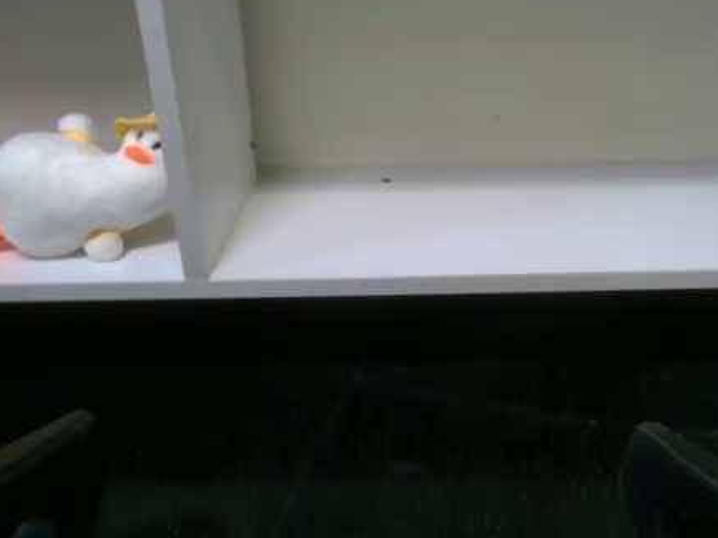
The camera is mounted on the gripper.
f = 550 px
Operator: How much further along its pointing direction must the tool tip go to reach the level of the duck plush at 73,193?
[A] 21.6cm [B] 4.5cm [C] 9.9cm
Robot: [A]
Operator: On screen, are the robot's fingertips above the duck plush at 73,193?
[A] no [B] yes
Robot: [A]
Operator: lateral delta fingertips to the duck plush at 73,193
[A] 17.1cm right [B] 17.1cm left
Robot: [B]
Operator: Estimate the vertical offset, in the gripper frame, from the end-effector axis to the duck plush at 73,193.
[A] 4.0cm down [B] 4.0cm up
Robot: [A]
